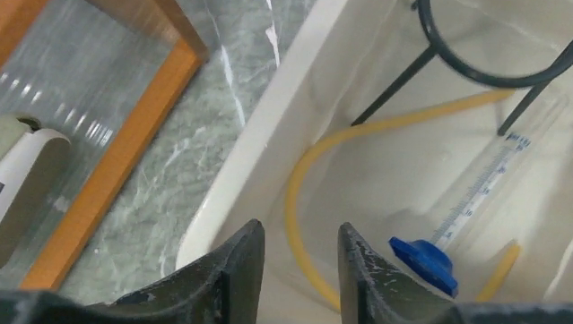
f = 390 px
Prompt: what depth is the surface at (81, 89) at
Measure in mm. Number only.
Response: 314

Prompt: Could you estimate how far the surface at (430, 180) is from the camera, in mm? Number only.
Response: 284

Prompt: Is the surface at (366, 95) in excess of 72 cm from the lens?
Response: no

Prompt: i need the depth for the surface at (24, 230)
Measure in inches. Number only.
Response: 11.2

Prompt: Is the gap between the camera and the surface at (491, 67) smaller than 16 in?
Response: yes

